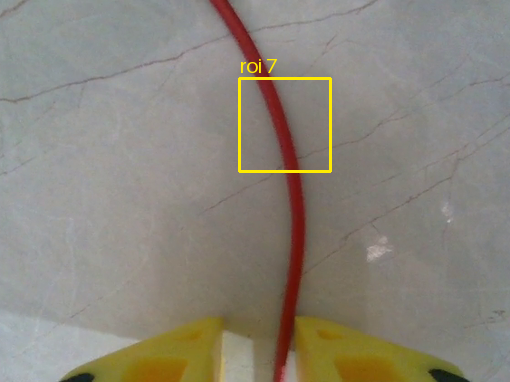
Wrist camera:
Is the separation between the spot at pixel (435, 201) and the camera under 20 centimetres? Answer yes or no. Yes.
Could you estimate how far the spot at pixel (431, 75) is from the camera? 7.8 centimetres.
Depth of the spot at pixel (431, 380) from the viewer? 6.0 centimetres.
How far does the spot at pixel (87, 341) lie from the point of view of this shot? 9.3 centimetres.
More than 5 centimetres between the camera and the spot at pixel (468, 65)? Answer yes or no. Yes.
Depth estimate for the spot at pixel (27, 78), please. 8.0 centimetres.
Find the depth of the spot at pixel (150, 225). 8.6 centimetres.
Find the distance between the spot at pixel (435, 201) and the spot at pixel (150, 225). 6.8 centimetres.
